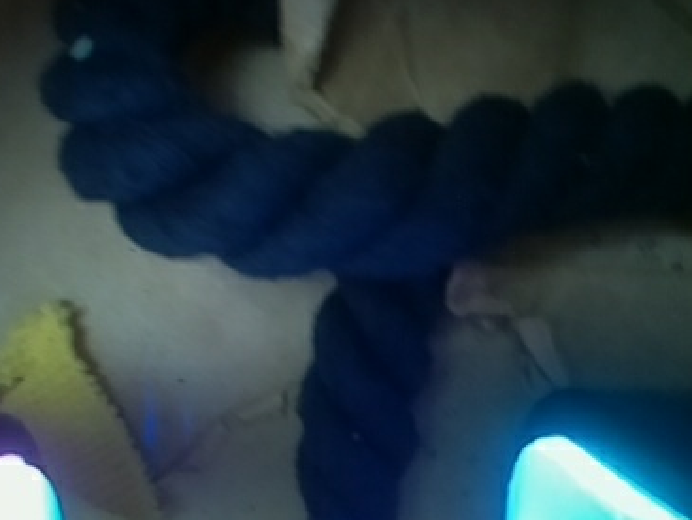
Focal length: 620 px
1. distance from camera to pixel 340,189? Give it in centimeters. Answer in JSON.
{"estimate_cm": 7.0}
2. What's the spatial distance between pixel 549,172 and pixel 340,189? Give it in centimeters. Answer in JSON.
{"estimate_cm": 2.4}
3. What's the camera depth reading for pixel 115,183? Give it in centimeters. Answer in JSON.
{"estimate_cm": 7.0}
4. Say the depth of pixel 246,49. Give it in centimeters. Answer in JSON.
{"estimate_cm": 8.9}
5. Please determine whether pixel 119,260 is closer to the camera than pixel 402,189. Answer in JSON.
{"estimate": false}
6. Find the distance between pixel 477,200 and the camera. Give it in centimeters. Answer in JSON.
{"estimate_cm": 7.2}
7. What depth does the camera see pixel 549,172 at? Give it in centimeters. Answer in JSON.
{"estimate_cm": 7.3}
